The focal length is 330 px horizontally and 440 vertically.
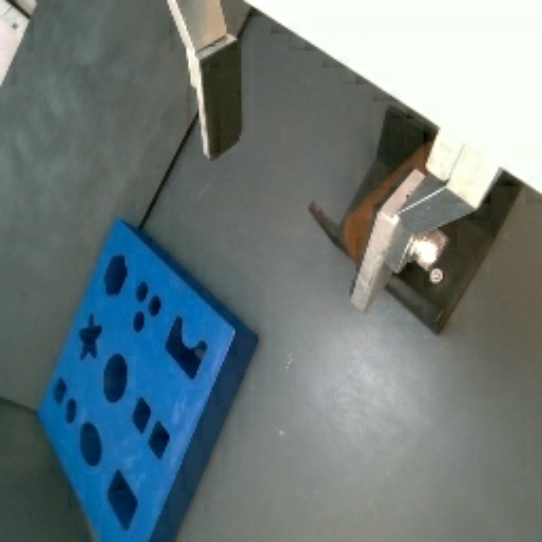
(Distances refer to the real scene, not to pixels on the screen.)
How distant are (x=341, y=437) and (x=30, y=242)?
44.5 centimetres

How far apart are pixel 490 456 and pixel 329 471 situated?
0.131 metres

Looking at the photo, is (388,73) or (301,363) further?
(301,363)

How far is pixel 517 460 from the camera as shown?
0.815 ft

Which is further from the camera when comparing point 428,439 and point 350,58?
point 428,439

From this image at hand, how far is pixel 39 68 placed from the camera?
0.413m

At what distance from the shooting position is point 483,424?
0.261 meters

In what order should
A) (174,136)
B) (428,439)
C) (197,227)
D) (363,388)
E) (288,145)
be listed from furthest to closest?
(174,136), (197,227), (288,145), (363,388), (428,439)

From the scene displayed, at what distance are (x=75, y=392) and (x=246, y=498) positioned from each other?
24.3 centimetres

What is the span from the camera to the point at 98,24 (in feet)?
1.363

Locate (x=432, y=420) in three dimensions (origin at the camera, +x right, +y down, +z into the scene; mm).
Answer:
(142, 93, 278)

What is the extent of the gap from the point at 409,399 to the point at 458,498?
6.5 cm

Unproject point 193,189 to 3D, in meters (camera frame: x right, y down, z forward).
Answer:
(-0.097, -0.086, 0.452)

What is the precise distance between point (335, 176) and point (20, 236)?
0.422 m

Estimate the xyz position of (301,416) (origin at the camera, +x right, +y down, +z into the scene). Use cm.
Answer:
(3.7, 10.7, 33.1)

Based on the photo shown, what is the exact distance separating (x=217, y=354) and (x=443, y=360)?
20.6 centimetres

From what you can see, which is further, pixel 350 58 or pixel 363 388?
pixel 363 388

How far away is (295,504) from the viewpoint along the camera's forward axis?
1.045 feet

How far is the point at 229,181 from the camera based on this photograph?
0.425 m

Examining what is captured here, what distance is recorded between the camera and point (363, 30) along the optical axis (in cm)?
7.4

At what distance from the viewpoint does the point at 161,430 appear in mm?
362

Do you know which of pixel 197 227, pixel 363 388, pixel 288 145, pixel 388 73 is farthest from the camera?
pixel 197 227

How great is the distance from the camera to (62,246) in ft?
1.518
